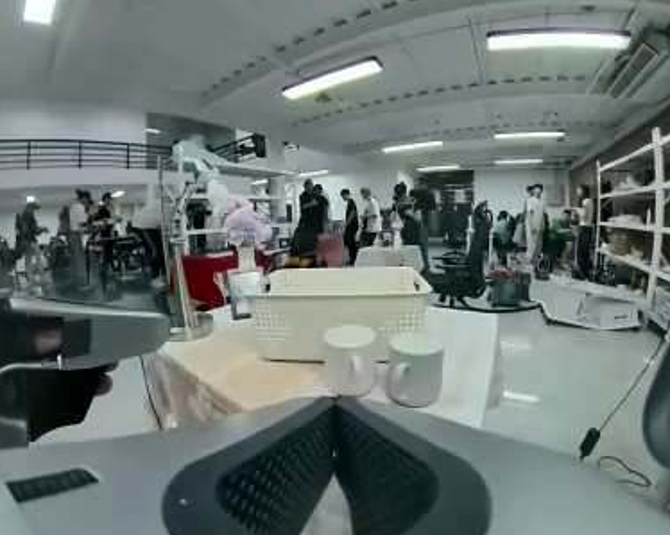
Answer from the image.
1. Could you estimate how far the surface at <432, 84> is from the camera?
Around 3120 mm
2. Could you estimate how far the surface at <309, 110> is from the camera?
Around 4059 mm
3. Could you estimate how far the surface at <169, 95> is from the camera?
Around 3053 mm
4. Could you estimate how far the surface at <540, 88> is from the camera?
Around 2591 mm
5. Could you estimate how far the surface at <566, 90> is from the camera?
Around 2406 mm
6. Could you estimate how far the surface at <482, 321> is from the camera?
Around 654 mm
